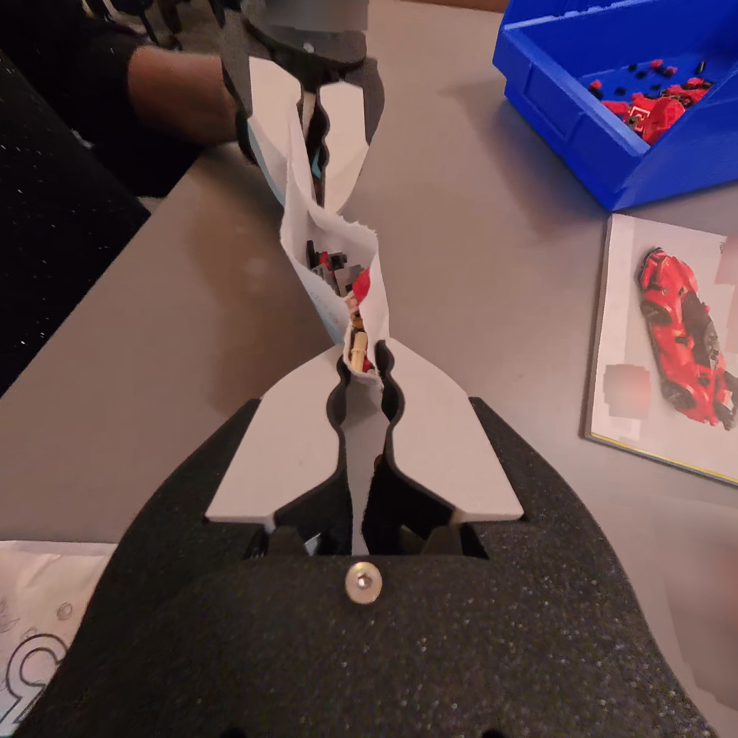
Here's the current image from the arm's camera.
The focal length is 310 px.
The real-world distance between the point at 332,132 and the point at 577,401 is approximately 22.2 centimetres.
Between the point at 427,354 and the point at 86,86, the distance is 39.4 centimetres.
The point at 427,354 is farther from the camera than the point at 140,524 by 15.9 centimetres.
